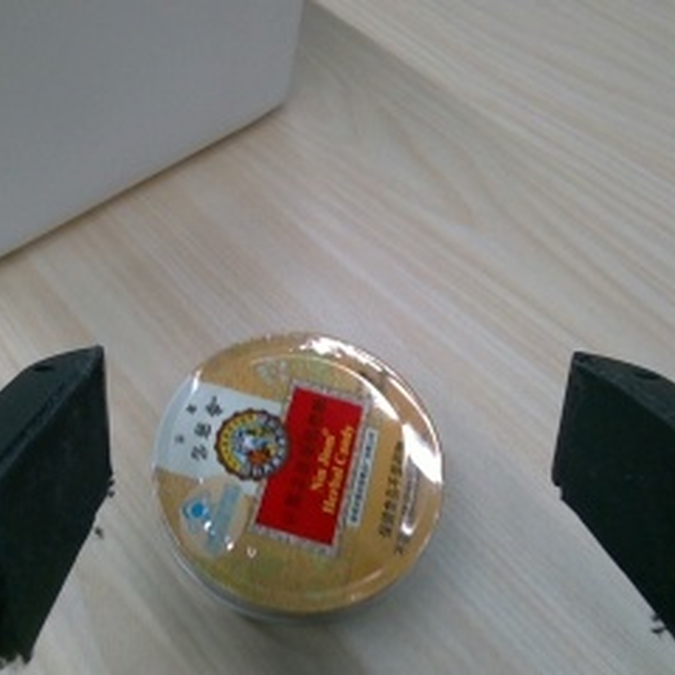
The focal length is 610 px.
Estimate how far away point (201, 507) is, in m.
0.14
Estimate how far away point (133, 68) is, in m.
0.18
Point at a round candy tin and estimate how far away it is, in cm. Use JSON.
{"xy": [299, 462], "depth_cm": 14.5}
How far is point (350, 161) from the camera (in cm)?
23.7
